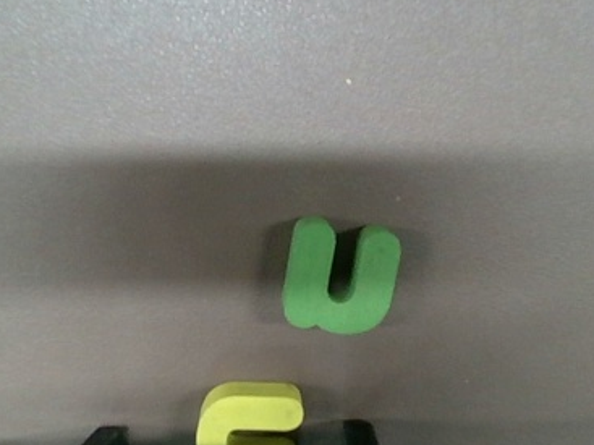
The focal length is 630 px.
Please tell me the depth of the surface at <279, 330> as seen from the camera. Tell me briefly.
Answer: Around 14.6cm.
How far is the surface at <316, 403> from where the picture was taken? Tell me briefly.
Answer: Roughly 15.1cm.
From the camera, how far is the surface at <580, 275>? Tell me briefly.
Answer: 15.0cm or so.
